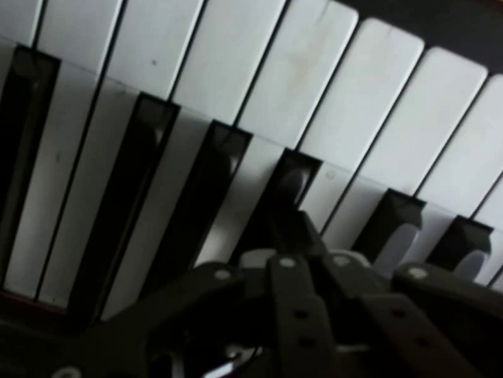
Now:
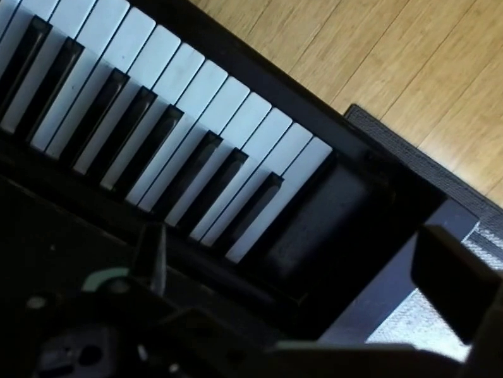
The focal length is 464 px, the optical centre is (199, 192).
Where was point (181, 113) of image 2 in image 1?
[314, 162]
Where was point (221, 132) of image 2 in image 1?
[420, 186]
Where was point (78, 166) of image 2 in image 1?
[107, 312]
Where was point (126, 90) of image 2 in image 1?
[178, 139]
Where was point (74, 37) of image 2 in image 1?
[32, 40]
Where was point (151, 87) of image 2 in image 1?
[235, 119]
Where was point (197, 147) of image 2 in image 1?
[365, 230]
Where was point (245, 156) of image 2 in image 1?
[485, 230]
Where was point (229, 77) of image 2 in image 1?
[428, 50]
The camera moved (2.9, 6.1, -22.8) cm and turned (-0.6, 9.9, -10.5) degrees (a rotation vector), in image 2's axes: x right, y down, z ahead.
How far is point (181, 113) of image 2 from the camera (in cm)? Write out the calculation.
Match in image 1: (314, 162)
Lens distortion: small
Corrected for the turn = (314, 162) rotated by (0.6, -9.9, 10.5) degrees = (236, 172)
Parallax in y = 172 − 113 = 59 px
Pixels from centre = 172 − 192 = -20 px
Depth = (focal length × move down − pixels from centre × move ahead) / parallax = (464 × 6.1 − (-20) × (-22.8)) / 59 = (2830.4 − 456) / 59 = 2374.4 / 59 = 40.2 cm
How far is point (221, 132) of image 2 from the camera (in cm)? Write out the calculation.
Match in image 1: (420, 186)
Lens distortion: small
Corrected for the turn = (420, 186) rotated by (0.6, -9.9, 10.5) degrees = (327, 212)
Parallax in x = 327 − 221 = 106 px
Pixels from centre = 327 − 199 = 128 px
Depth = (focal length × move right − pixels from centre × move ahead) / parallax = (464 × 2.9 − 128 × (-22.8)) / 106 = (1345.6 − (-2918.4)) / 106 = 4264 / 106 = 40.2 cm
